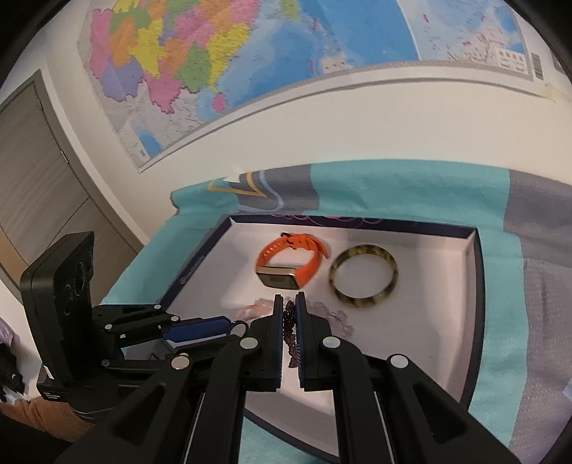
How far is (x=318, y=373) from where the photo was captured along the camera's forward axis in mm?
66

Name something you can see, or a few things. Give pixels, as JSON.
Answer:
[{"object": "purple beads", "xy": [290, 321]}]

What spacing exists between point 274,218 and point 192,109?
0.847ft

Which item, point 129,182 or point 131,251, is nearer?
point 129,182

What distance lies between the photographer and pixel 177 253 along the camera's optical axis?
35.5 cm

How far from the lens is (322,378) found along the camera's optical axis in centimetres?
6.4

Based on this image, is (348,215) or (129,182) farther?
(129,182)

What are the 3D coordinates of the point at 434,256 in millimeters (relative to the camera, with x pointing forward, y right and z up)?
(163, 130, -9)

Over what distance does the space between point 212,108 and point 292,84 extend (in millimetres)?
150

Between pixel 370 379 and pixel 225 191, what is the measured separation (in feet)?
1.31

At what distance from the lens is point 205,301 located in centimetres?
24.0

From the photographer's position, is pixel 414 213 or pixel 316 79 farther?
pixel 414 213

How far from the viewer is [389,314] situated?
15.0 centimetres

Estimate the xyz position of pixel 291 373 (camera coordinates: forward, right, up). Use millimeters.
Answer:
(148, 4, -97)

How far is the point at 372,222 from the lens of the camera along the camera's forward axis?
18.9 cm

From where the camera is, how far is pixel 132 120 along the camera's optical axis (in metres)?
0.39

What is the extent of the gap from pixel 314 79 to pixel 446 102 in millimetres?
146

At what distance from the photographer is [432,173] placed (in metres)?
0.19
